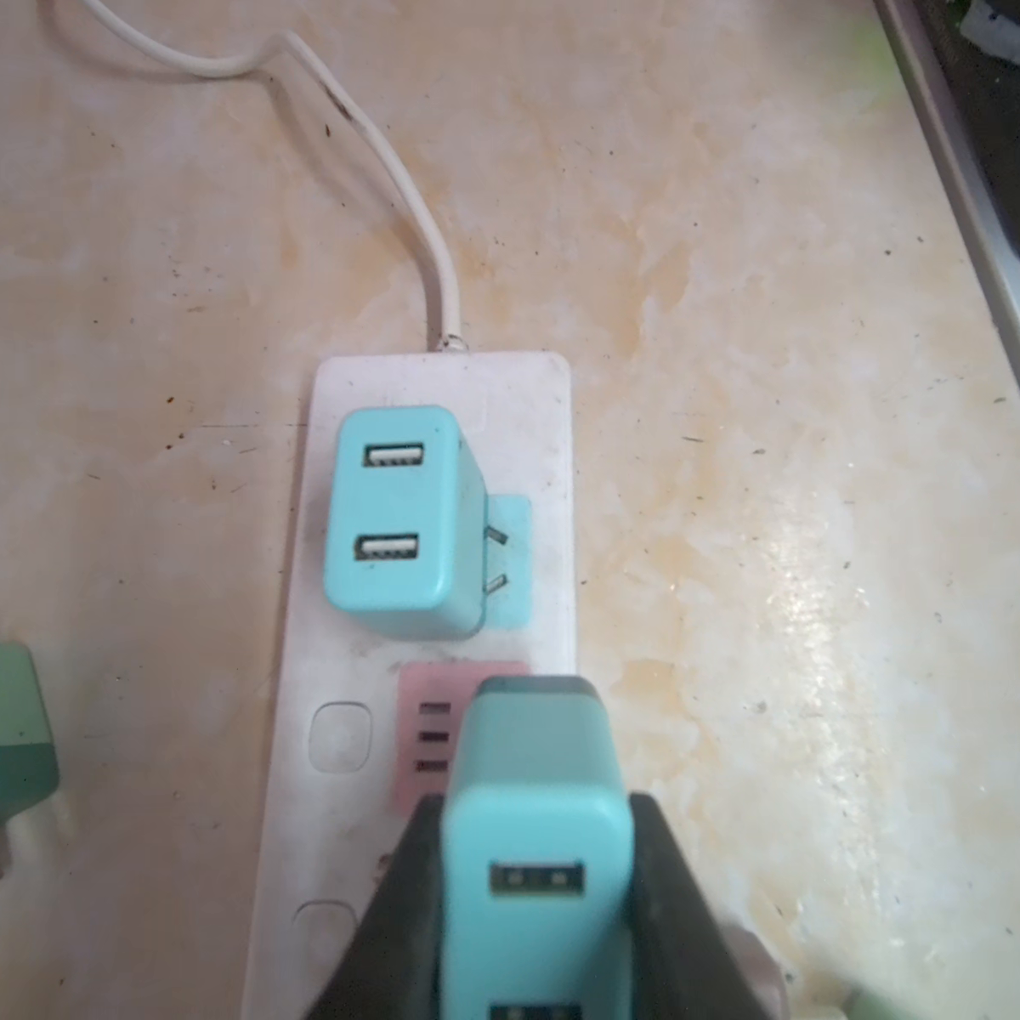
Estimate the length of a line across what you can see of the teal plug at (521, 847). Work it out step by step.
Actual size ~ 2.5 cm
Edges: (441, 847), (633, 849)
Size in the image = sqrt((633 - 441)**2 + (849 - 847)**2) = 192 px
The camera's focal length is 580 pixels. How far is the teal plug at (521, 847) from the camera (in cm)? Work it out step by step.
Distance from the camera = focal length * actual size / size in the image = 580 * 2.5 / 192 = 7.6 cm
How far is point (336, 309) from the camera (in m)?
0.214
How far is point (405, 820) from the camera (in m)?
0.138
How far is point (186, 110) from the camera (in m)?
0.244
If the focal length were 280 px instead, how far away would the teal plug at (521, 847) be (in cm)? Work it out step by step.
Distance from the camera = focal length * actual size / size in the image = 280 * 2.5 / 192 = 3.6 cm
